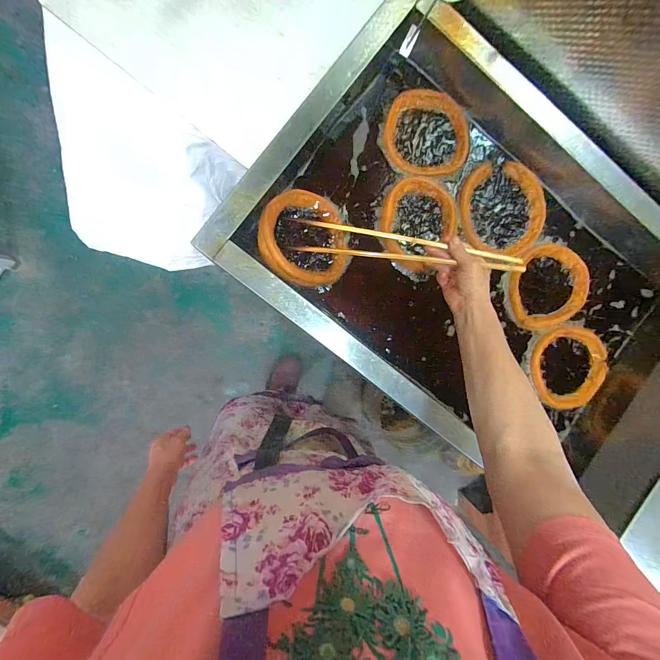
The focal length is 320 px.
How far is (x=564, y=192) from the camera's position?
644 mm

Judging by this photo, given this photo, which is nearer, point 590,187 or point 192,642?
point 192,642

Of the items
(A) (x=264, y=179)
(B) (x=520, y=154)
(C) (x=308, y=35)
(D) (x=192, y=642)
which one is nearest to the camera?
(D) (x=192, y=642)

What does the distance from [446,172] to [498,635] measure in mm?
670

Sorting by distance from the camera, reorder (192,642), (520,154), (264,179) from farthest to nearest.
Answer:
1. (520,154)
2. (264,179)
3. (192,642)

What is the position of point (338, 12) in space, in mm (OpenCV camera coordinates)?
(15, -567, 573)

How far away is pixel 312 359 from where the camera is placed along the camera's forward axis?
4.438 feet

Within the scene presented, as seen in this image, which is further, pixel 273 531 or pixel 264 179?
pixel 264 179

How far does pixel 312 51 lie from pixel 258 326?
0.928m

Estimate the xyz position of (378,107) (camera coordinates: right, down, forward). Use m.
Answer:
(0.092, -0.425, 0.612)

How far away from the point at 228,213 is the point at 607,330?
0.800 m

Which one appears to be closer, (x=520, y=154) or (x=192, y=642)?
(x=192, y=642)

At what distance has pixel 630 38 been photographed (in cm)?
46.0

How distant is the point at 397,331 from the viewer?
63.5 cm

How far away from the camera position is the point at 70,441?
4.207 ft

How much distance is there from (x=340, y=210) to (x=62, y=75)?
0.571m

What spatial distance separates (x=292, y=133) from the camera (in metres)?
0.514

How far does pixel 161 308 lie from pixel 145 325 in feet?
0.306

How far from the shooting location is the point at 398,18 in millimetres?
532

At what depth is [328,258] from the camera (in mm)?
605

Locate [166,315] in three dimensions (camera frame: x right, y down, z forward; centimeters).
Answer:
(-65.6, -5.8, 128.3)

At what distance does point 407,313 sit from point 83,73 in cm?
76.3

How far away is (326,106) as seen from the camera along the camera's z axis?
522 millimetres
